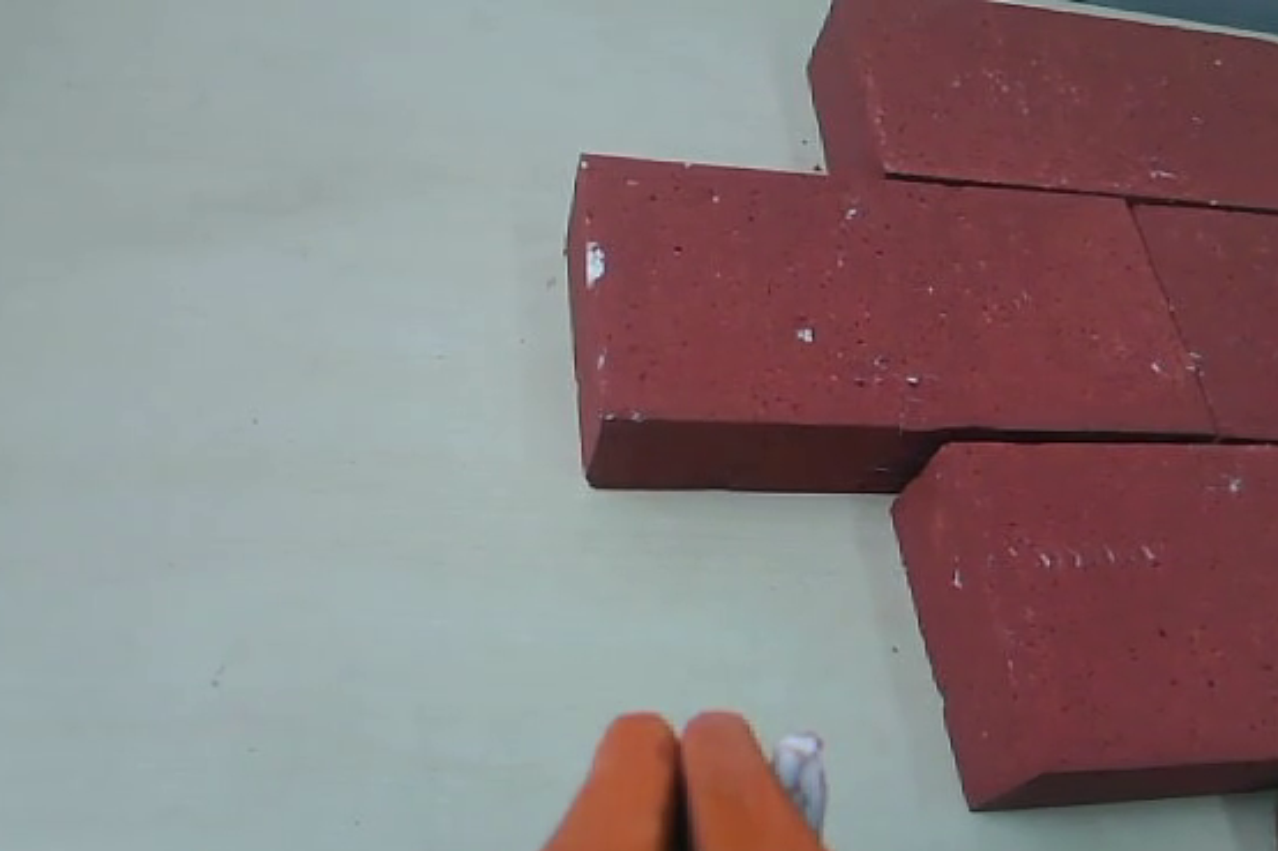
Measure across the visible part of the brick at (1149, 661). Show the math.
Real span: about 12.7 cm
Edges: (1149, 446), (1149, 796)
Span in the image = 796 - 446 = 350 px
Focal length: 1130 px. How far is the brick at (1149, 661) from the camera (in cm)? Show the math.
Depth = focal length * real span / span in the image = 1130 * 12.7 / 350 = 41.0 cm
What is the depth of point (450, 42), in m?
0.518
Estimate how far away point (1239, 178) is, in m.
0.523
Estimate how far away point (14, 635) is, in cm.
34.8
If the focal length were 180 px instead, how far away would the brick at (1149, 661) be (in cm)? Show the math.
Depth = focal length * real span / span in the image = 180 * 12.7 / 350 = 6.5 cm
